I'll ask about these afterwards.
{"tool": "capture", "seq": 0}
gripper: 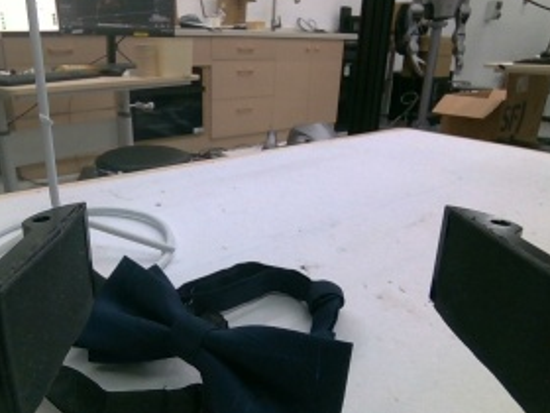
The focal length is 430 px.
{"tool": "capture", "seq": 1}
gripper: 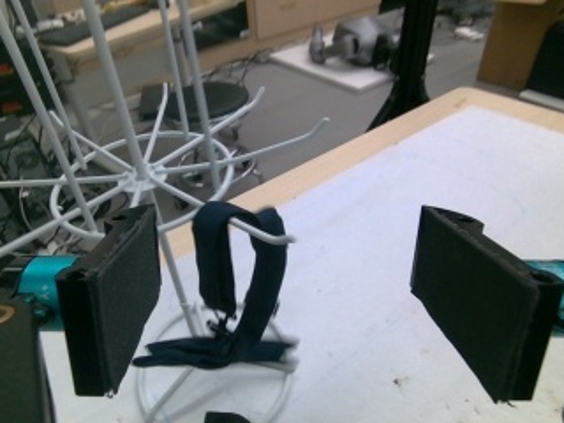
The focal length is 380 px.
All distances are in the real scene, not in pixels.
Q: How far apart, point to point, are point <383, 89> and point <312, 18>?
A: 1.12 metres.
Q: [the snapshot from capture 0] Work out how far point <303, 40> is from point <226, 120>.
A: 0.90 metres.
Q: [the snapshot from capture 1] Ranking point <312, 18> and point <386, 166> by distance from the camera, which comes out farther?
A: Point <312, 18>.
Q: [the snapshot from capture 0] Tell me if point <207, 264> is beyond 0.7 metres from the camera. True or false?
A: False.
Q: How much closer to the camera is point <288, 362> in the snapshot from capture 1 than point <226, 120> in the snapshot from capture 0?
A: 2.77 metres.
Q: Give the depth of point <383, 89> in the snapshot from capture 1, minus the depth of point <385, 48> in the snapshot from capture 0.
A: 0.80 metres.
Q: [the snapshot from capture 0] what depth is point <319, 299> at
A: 0.22 metres.
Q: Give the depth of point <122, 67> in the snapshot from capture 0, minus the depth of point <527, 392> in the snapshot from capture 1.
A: 1.56 metres.
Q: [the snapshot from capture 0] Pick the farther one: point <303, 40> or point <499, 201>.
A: Point <303, 40>.
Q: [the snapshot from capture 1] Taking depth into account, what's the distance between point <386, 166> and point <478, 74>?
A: 2.05 metres.
